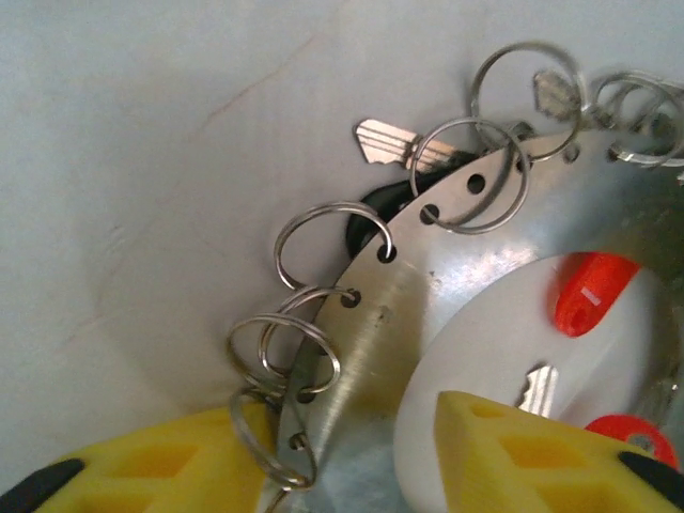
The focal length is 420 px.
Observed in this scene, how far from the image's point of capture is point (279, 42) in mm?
72

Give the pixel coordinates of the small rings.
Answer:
[321,231]

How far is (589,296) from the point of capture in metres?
0.106

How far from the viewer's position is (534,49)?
0.088 m

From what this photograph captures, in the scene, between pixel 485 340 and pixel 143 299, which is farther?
pixel 485 340

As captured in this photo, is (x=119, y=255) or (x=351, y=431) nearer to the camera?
(x=119, y=255)

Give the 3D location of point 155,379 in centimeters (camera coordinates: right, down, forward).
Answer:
(-3.6, 2.4, 8.1)

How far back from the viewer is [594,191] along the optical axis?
97 mm

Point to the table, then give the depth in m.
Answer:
(139, 128), 0.069 m

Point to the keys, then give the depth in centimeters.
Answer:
[594,305], 10.8 centimeters

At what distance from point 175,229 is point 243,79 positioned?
0.094 feet

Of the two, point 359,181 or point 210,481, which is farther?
point 359,181

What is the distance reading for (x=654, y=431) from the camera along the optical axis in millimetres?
111

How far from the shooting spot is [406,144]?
0.275 feet

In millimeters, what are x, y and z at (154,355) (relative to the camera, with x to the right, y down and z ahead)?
(-36, 19, 80)

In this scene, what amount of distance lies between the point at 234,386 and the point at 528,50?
9.3 cm

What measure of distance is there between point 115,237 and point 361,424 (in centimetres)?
6.4

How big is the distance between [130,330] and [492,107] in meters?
0.085

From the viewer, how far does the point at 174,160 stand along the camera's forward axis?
0.072m

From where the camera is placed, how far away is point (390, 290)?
88 millimetres
